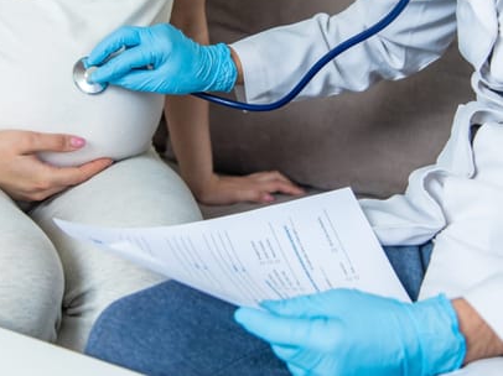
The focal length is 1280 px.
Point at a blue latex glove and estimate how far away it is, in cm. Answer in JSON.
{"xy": [161, 62], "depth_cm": 133.8}
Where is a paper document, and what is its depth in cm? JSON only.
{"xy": [262, 250], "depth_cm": 115.9}
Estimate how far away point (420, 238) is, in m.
1.238
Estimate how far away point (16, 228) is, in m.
1.199
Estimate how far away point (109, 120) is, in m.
1.347
